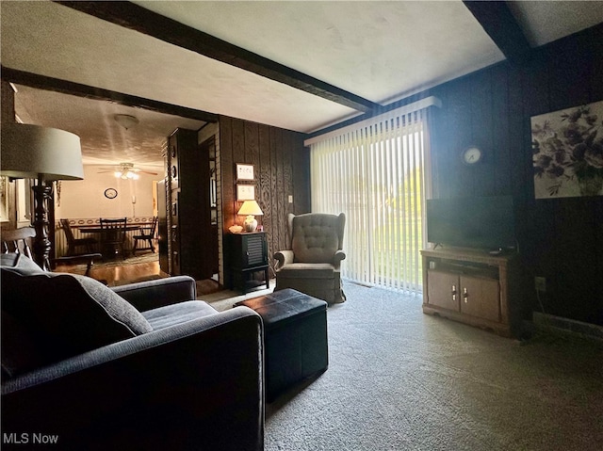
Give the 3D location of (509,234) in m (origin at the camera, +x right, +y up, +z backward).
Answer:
(1.77, -0.08, -2.28)

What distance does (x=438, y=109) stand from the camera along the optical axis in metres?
2.97

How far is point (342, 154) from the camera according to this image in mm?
4000

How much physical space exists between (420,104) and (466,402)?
9.05ft

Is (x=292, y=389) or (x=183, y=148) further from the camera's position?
(x=183, y=148)

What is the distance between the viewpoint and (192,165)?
445 centimetres

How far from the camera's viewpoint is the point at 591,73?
81.5 inches

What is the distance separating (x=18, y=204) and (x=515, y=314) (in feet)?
16.2

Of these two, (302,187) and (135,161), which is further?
(135,161)

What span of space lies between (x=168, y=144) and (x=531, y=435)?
5553mm

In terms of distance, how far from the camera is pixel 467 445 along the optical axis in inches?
46.4

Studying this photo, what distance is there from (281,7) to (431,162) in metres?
2.15

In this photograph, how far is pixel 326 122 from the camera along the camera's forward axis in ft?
13.5

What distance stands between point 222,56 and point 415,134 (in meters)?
2.21

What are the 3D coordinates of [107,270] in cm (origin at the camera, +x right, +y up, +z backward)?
(-371, -87, -513)

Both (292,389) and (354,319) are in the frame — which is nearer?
(292,389)

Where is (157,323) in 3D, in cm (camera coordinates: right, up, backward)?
(-76, -52, -141)

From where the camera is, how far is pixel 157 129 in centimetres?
437

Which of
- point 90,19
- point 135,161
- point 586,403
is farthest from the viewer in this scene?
point 135,161

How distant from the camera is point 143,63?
238 centimetres

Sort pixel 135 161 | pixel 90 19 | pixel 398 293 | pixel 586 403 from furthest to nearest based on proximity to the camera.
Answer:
1. pixel 135 161
2. pixel 398 293
3. pixel 90 19
4. pixel 586 403

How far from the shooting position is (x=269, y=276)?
424 cm

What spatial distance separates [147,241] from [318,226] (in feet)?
21.9
